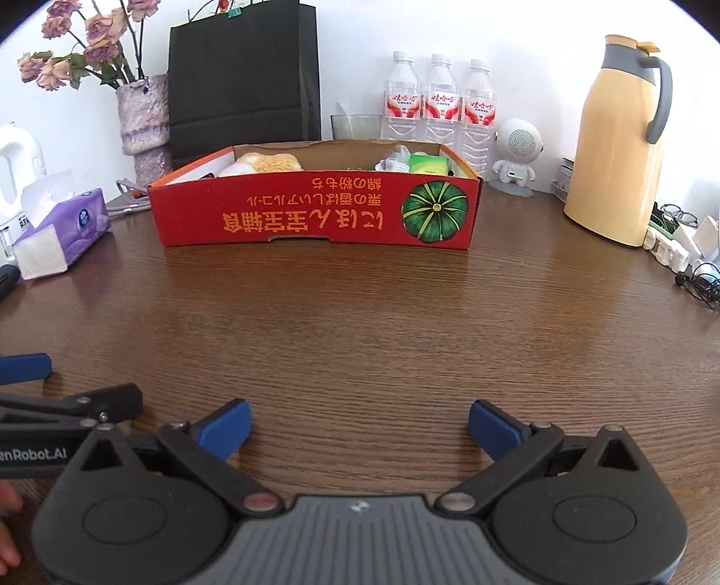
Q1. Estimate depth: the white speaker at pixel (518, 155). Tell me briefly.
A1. 453 millimetres.

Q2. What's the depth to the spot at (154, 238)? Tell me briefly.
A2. 338 millimetres.

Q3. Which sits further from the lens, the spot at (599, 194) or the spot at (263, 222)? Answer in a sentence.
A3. It's the spot at (599, 194).

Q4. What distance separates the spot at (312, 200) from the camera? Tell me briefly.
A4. Estimated at 277 millimetres.

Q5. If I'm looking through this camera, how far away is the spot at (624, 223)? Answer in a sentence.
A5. The camera is 335 millimetres from the spot at (624, 223).

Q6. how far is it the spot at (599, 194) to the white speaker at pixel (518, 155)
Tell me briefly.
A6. Approximately 161 millimetres.

